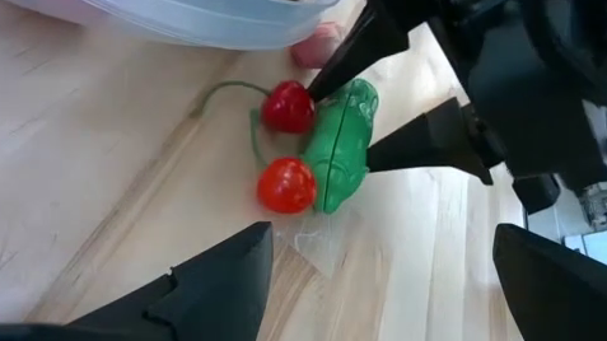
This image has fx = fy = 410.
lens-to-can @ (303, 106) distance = No can in this image
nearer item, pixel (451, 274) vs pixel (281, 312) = Pixel (281, 312)
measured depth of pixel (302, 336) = 7.1 inches
